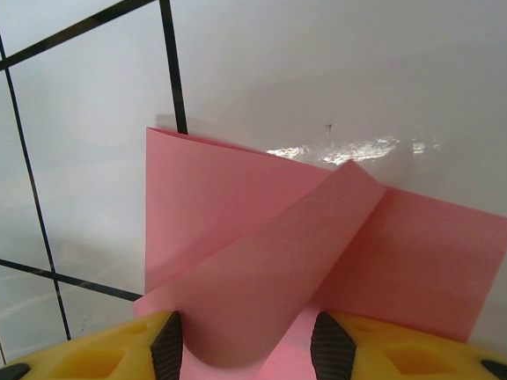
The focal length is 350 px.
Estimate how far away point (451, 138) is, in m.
0.066
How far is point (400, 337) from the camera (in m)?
0.072
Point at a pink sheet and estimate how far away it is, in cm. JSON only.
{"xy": [260, 238], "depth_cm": 9.3}
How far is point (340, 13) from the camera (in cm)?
7.2
